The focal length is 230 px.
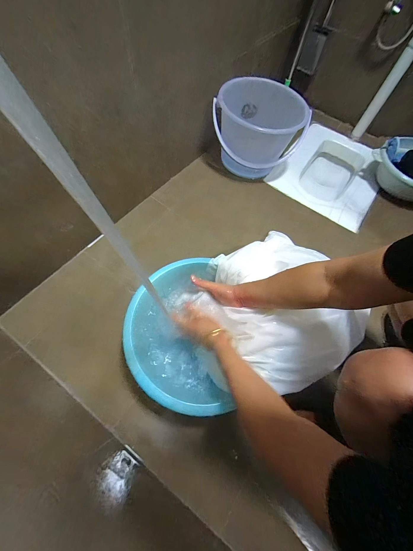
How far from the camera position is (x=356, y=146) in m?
1.047

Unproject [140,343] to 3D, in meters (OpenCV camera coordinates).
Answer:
(-0.157, 0.162, 0.543)

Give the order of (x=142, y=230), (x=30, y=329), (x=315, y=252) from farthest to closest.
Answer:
(x=142, y=230) > (x=315, y=252) > (x=30, y=329)

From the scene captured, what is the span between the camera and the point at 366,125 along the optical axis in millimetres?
1043

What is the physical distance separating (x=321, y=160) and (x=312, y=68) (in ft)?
1.317

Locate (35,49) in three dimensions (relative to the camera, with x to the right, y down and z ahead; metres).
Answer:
(-0.279, -0.366, 0.370)

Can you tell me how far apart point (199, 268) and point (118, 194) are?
1.237ft

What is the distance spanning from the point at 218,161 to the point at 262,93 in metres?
0.269

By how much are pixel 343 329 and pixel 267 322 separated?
0.206 meters

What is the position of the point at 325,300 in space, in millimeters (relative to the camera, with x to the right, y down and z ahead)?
(202, 42, 387)

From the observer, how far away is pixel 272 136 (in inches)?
28.98

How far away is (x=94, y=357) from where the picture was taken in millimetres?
585

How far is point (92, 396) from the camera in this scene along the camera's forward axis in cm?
54.1

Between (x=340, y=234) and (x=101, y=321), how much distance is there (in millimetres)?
843

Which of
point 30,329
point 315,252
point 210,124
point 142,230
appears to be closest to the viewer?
point 30,329

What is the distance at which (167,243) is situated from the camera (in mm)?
776

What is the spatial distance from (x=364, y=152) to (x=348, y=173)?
95 mm

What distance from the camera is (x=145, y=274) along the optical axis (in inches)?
27.54

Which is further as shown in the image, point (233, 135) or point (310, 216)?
point (310, 216)

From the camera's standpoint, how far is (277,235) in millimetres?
758

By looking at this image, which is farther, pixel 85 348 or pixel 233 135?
pixel 233 135

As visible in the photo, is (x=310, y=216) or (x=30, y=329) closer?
(x=30, y=329)

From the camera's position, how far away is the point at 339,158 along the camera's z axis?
1.100m
